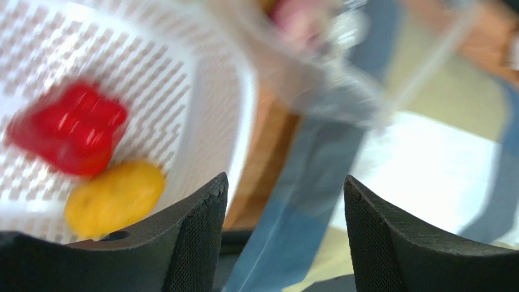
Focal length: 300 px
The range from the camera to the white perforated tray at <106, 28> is 26.1 cm.
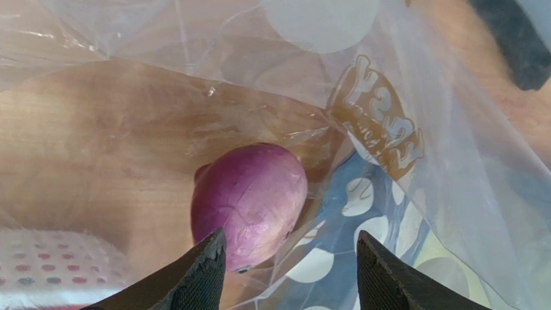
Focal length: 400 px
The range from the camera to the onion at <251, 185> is 20.7 cm.
